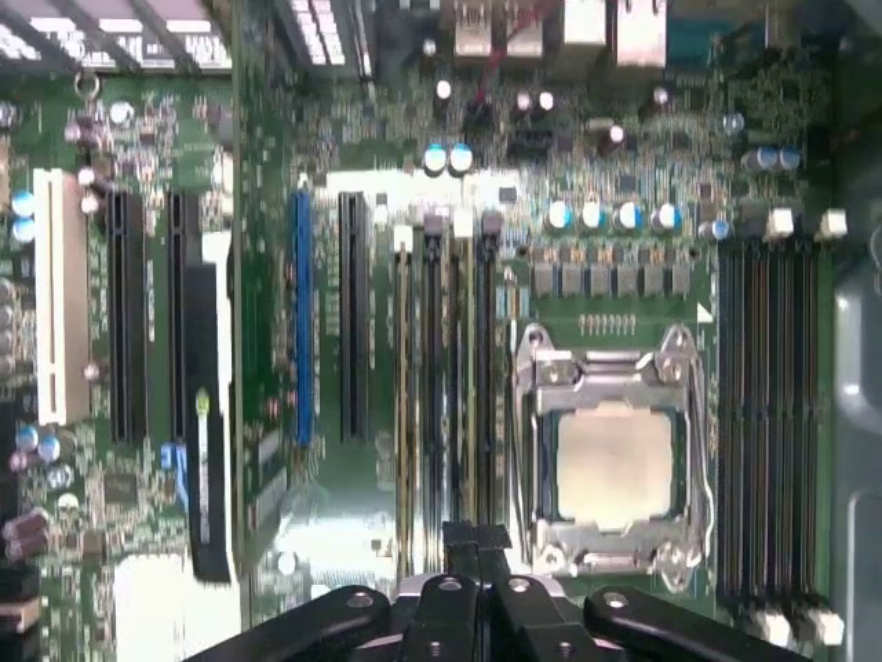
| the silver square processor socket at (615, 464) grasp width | 4.4 centimetres |
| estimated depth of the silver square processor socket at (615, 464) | 20.2 centimetres |
